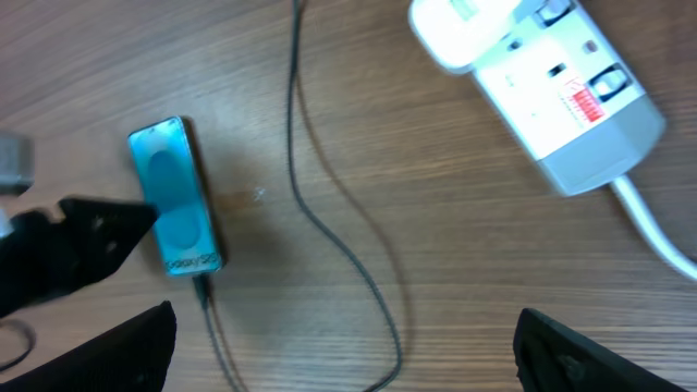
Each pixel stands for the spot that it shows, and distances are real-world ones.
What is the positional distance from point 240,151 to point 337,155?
0.293 feet

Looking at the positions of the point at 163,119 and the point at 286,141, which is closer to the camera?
the point at 286,141

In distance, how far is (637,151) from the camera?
200mm

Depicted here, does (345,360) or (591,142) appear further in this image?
(345,360)

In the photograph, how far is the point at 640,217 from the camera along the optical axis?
21.2cm

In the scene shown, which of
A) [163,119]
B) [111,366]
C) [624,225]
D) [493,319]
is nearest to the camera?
[111,366]

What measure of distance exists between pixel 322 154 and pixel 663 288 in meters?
0.25

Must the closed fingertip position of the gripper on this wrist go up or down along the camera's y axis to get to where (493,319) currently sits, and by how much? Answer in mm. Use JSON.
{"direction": "down", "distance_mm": 58}

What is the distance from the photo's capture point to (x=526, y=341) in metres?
0.09

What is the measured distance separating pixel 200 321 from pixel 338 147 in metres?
0.23

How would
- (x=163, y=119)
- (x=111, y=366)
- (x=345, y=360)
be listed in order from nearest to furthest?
(x=111, y=366) < (x=345, y=360) < (x=163, y=119)

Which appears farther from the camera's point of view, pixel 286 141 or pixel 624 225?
pixel 286 141

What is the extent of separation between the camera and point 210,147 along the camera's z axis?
31.7cm

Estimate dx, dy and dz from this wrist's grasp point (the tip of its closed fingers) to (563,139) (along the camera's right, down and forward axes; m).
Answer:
(0.131, -0.068, 0.114)

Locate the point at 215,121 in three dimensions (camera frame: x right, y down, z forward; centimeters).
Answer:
(-11.5, -6.5, 31.1)

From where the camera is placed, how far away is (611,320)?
238 millimetres

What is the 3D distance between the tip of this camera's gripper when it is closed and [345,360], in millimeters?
239

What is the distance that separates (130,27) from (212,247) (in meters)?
0.22

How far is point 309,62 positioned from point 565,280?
0.25 m

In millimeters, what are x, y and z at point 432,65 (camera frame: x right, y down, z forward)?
(62, -91, 249)

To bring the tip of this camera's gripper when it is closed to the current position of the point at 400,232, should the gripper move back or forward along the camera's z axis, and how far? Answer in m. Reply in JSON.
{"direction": "forward", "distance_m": 0.180}

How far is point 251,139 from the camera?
0.30 metres

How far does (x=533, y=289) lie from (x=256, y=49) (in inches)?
11.08

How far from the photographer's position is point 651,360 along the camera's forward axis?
0.23 metres

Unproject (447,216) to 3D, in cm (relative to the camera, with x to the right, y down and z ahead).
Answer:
(7.6, 1.6, 26.2)

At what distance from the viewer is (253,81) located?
0.965ft

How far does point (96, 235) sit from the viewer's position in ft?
0.86
